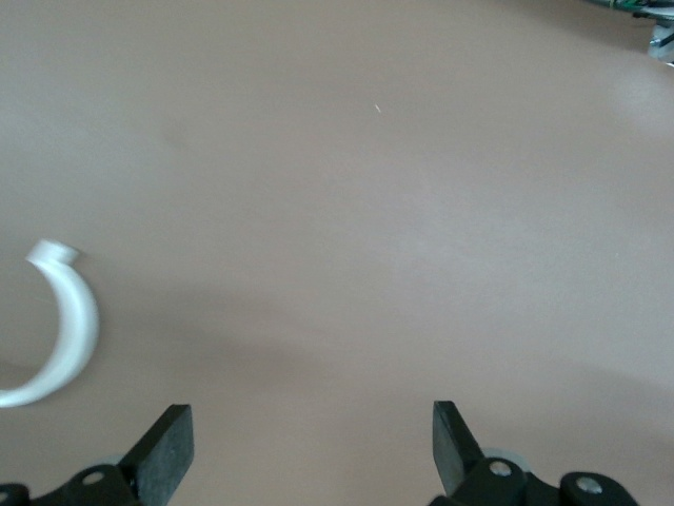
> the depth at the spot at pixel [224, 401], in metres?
0.439 m
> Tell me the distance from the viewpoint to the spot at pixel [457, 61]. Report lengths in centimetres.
45.1 cm
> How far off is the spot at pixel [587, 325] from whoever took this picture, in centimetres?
46.7 cm
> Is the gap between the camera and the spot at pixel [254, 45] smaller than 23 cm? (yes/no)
No
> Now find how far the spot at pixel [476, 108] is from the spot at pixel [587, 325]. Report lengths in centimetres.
27.9 cm
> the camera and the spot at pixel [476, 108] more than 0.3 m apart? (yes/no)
Yes
